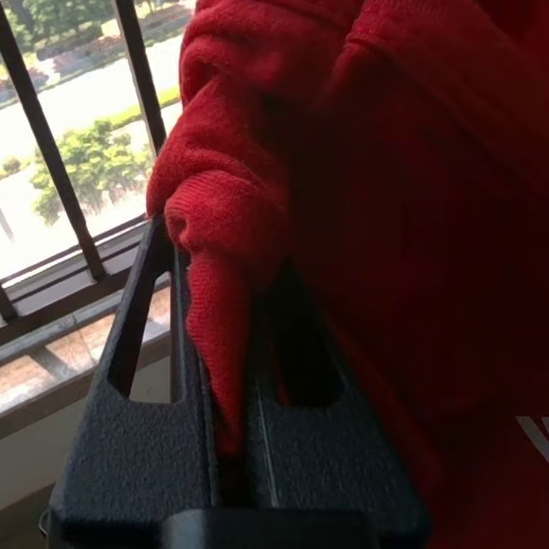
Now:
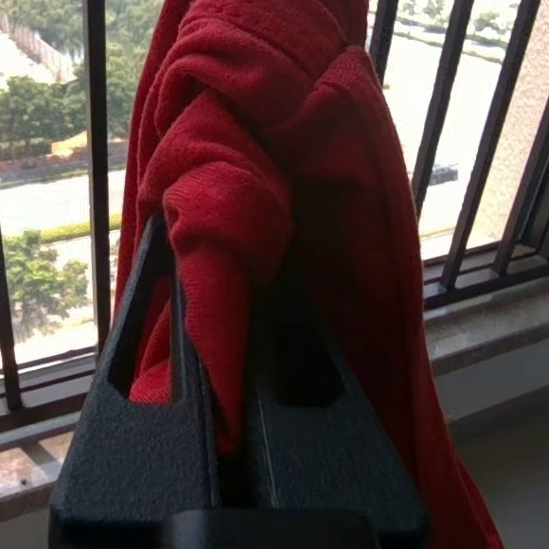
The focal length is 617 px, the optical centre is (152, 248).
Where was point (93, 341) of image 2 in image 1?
hidden
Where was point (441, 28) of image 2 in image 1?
out of view
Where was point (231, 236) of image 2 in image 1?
on the gripper
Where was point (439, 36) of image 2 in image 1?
out of view
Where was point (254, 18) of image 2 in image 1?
on the gripper
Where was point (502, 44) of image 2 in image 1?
out of view
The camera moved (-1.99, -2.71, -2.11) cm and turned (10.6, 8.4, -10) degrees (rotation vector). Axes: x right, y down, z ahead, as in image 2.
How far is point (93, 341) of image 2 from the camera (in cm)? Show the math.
Same point in image 1: hidden, so can't triangulate
Depth by eye ~ 87.3 cm
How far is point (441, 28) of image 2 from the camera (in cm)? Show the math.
Same point in image 1: out of view, so can't triangulate
Depth by eye ~ 85.5 cm
